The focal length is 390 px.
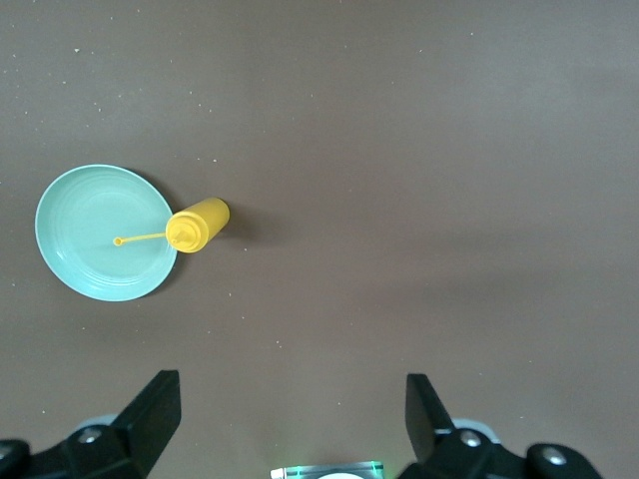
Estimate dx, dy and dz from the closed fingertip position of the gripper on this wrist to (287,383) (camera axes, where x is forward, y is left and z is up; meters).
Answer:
(0.467, 0.047, -0.173)

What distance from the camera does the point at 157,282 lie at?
0.562m

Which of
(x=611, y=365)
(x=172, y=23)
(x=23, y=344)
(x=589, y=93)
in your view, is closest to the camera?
(x=172, y=23)

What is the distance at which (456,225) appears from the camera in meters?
0.579

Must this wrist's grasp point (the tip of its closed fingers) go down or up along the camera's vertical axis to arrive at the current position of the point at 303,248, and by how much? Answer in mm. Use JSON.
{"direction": "up", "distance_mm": 48}

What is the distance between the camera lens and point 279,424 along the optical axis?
0.648 metres

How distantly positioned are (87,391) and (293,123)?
54.1cm

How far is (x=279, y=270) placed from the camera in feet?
1.923

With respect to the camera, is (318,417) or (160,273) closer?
(160,273)

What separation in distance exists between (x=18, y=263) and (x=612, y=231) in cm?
90.4

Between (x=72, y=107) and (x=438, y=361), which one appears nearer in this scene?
(x=72, y=107)

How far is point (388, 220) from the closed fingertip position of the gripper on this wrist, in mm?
435

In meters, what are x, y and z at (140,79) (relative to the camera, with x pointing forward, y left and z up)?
(0.521, 0.247, 0.220)

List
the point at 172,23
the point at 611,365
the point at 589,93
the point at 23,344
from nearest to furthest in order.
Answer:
the point at 172,23 → the point at 589,93 → the point at 23,344 → the point at 611,365

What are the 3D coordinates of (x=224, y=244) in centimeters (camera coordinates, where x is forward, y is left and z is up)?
(57.5, 14.6, -0.5)

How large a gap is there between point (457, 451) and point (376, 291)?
0.503 m

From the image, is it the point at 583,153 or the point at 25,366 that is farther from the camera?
the point at 25,366

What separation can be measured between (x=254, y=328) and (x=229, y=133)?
29.8 cm

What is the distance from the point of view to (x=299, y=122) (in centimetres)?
54.0

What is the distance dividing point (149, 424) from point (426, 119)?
52.2cm

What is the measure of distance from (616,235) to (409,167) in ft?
1.128

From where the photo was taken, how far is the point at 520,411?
0.657 meters

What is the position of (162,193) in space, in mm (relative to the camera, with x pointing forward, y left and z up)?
(556, 231, 70)

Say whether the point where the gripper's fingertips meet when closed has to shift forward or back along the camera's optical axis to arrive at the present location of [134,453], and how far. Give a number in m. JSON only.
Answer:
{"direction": "back", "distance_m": 0.049}

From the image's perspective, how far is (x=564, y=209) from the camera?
1.900ft

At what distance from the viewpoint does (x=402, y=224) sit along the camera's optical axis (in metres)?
0.576

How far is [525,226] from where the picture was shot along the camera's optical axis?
1.914 feet
